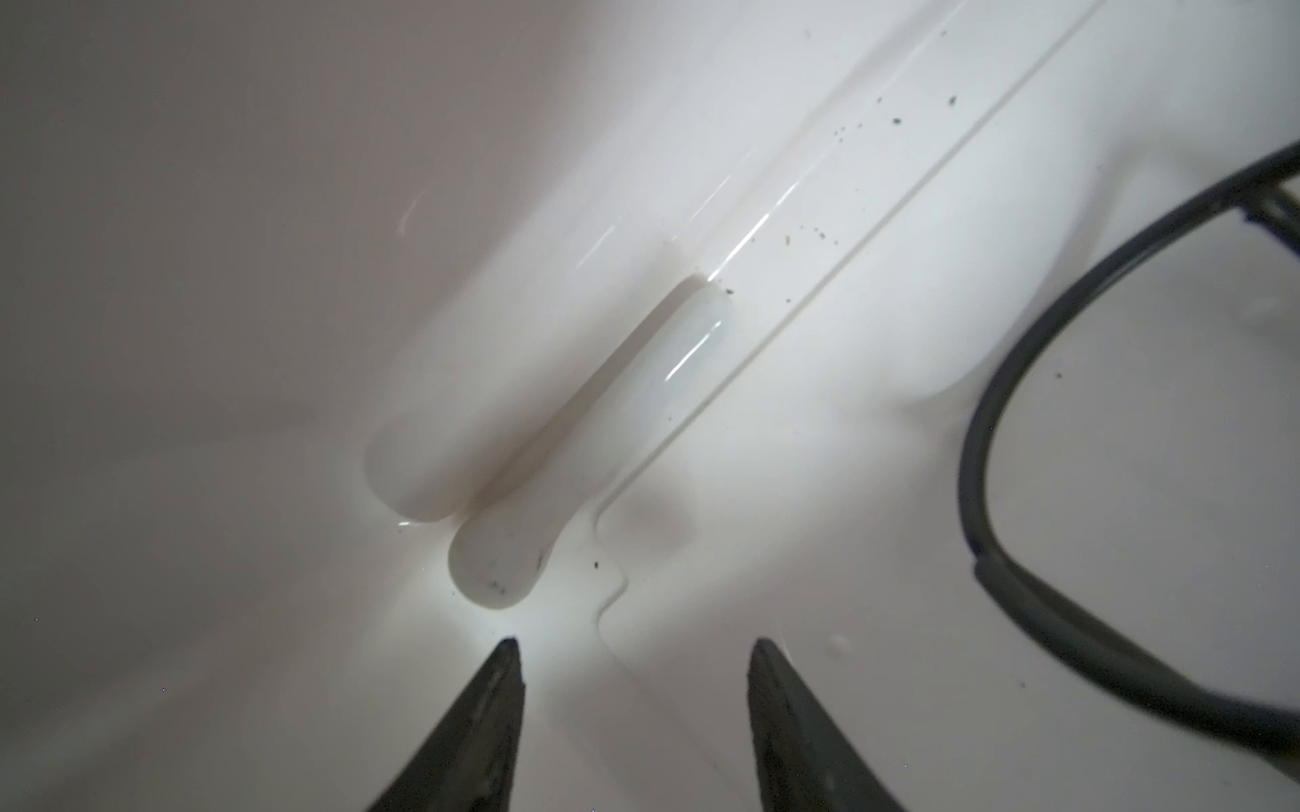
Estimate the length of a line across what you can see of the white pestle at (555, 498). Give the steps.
True size ≈ 9.7 cm
Opposite edges: (462, 592), (723, 329)
Apparent size = sqrt((723 - 462)^2 + (592 - 329)^2) = 371 px
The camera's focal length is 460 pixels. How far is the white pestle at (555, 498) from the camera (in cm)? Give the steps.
Distance from the camera = focal length * true size / apparent size = 460 * 9.7 / 371 = 12.0 cm
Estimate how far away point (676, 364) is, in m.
0.117
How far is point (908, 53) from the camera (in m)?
0.099
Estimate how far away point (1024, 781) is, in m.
0.119
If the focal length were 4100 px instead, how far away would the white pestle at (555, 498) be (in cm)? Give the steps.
Distance from the camera = focal length * true size / apparent size = 4100 * 9.7 / 371 = 107.2 cm
